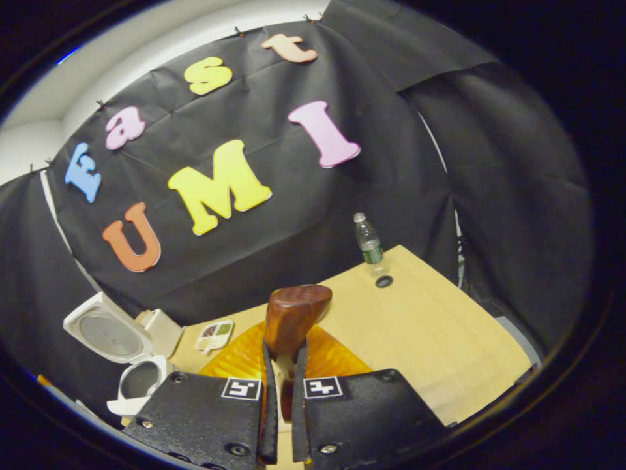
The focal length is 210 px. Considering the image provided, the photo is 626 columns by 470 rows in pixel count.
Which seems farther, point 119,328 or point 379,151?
point 379,151

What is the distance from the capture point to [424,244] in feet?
2.750

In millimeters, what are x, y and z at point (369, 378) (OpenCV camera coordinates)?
(26, 65, 64)

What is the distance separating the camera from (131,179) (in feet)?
2.058

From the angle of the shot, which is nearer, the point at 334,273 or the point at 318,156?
the point at 318,156

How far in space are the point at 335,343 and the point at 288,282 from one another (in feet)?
2.403

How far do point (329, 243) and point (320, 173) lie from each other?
11.74 inches

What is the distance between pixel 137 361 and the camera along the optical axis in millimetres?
318

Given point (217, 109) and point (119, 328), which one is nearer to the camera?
point (119, 328)

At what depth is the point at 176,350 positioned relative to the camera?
577 millimetres

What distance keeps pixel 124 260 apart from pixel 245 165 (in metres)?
0.761

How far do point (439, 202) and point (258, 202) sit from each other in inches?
30.49

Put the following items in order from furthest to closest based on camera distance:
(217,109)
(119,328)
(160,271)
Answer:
(160,271) → (217,109) → (119,328)

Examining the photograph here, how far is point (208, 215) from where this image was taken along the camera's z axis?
74.7cm

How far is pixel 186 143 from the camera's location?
0.667 meters

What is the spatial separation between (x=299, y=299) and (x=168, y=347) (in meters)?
0.844

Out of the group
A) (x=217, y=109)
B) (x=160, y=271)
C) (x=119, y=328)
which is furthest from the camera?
(x=160, y=271)

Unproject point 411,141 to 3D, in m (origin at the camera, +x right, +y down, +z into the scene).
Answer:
(0.434, -0.443, 0.737)

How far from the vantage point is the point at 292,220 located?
769 millimetres

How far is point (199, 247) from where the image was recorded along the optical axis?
0.755 metres

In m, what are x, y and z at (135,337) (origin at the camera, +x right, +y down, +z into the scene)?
(-0.435, 0.298, 0.325)

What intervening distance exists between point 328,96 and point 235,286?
97.5 cm

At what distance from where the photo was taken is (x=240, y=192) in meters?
0.749
